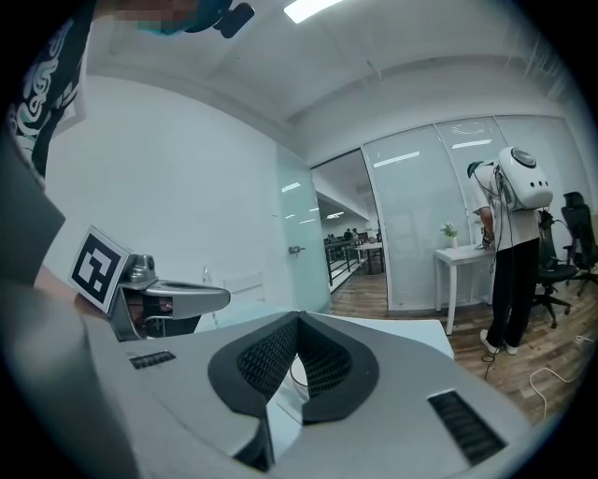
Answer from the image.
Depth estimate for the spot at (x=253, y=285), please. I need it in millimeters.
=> 1097 mm.
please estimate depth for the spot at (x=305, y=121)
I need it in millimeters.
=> 2113 mm.
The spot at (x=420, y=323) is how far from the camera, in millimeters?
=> 286 mm.
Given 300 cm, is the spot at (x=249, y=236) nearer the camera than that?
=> Yes.
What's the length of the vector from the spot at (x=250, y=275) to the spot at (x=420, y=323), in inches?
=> 43.0 in.
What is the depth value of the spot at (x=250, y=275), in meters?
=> 1.097 m.
